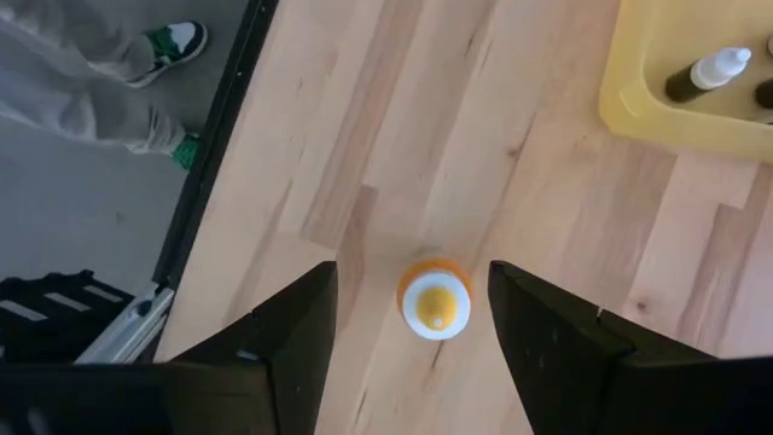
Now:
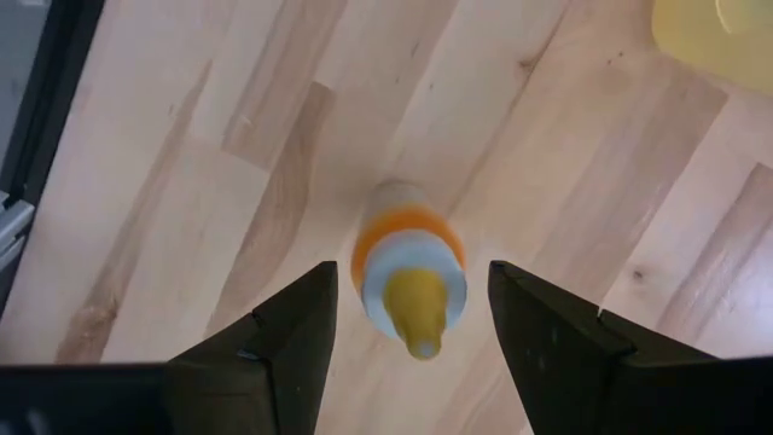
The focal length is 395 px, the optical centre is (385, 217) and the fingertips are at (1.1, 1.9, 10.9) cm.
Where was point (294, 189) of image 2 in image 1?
[353, 262]
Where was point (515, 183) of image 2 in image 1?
[519, 241]
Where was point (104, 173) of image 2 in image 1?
[220, 264]
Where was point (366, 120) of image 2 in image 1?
[401, 206]
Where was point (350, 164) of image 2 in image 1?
[393, 240]
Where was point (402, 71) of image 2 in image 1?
[423, 169]
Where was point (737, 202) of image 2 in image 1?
[712, 237]
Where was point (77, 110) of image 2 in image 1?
[205, 222]
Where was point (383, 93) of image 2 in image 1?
[411, 186]
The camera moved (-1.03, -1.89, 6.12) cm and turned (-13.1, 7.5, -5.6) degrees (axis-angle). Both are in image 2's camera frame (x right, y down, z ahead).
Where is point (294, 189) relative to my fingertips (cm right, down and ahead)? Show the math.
In image 1: (353, 262)
Lens distortion: small
With the camera's turn undone = (353, 262) rotated by (13.1, -7.5, 5.6) degrees = (300, 165)
Parallax in y = 165 - 189 = -24 px
Pixels from centre = 165 - 217 = -52 px
Depth = (focal length · move down - pixels from centre · move ahead) / parallax = (395 · (-1.89) - (-52) · 6.12) / (-24) = (-746.55 - (-318.24)) / (-24) = -428.31 / (-24) = 17.8 cm
Right of the camera = (x - centre x) · depth / focal length = (294 - 385) · 17.8 / 395 = -4.1 cm
Down from the camera = (y - centre y) · depth / focal length = (189 - 217) · 17.8 / 395 = -1.3 cm
Offset = (right, down, depth) - fingertips = (-4.1, -1.3, 17.8) - (1.1, 1.9, 10.9) = (-5.2, -3.2, 6.9) cm
Is that point where the fingertips would close? no
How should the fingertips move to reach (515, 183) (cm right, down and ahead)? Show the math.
In image 1: (519, 241)
Lens distortion: small
With the camera's turn undone = (519, 241) rotated by (13.1, -7.5, 5.6) degrees = (466, 161)
Parallax in x = 466 - 515 = -49 px
Pixels from centre = 466 - 385 = 81 px
Depth = (focal length · move right - pixels from centre · move ahead) / parallax = (395 · (-1.03) - 81 · 6.12) / (-49) = (-406.85 - 495.72) / (-49) = -902.57 / (-49) = 18.4 cm
Right of the camera = (x - centre x) · depth / focal length = (515 - 385) · 18.4 / 395 = 6.1 cm
Down from the camera = (y - centre y) · depth / focal length = (183 - 217) · 18.4 / 395 = -1.6 cm
Offset = (right, down, depth) - fingertips = (6.1, -1.6, 18.4) - (1.1, 1.9, 10.9) = (5.0, -3.5, 7.5) cm
Is that point where the fingertips would close? no
